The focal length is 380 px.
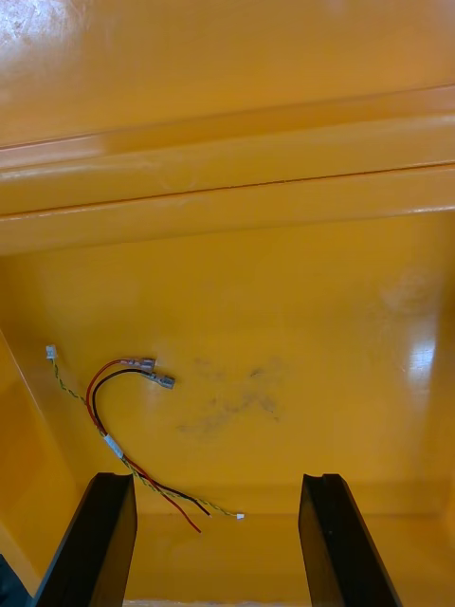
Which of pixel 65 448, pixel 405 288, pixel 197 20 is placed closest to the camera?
pixel 197 20

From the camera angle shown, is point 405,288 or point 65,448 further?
point 65,448

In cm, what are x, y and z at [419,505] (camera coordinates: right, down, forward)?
(15.8, 16.0, 29.2)

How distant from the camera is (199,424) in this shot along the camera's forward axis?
265mm

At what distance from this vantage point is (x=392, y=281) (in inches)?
7.99

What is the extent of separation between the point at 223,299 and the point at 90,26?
5.55 inches

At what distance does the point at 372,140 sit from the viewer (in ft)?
0.369

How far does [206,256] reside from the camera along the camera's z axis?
20.4 centimetres

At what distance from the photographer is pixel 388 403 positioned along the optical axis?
24.5 cm

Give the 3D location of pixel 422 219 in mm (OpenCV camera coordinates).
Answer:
(102, -42, 186)

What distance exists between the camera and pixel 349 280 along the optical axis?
0.205m

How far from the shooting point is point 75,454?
293 millimetres

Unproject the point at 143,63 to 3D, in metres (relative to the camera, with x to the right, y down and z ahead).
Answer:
(-0.033, -0.105, 0.161)

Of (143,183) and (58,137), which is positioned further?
(58,137)

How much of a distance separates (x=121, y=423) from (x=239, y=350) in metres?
0.108

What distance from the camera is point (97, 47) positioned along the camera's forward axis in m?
0.160

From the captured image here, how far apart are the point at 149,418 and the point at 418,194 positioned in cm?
22.0

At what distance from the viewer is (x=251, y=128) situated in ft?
0.428

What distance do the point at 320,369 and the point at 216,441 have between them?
0.096 m

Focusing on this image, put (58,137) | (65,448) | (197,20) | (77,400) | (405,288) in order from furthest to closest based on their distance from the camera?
(65,448) > (77,400) > (405,288) > (58,137) > (197,20)

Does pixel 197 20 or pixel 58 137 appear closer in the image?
pixel 197 20

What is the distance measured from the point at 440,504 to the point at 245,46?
1.106 ft

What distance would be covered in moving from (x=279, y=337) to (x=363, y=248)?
0.229ft
